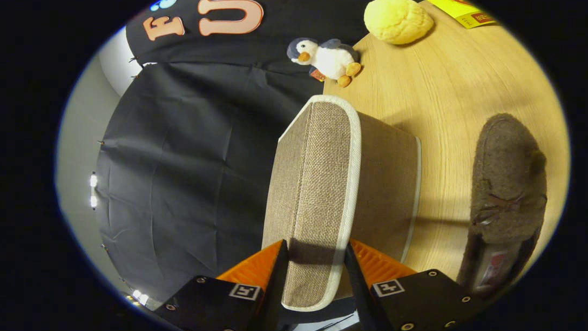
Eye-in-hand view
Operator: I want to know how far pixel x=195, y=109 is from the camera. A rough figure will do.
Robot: 88 centimetres
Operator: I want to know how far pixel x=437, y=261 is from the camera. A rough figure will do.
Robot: 15 centimetres
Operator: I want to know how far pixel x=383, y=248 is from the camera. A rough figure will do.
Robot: 17 centimetres
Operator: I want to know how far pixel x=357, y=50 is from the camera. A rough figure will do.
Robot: 45 centimetres
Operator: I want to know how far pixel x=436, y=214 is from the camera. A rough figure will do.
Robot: 18 centimetres
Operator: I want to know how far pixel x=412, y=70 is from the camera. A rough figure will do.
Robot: 24 centimetres
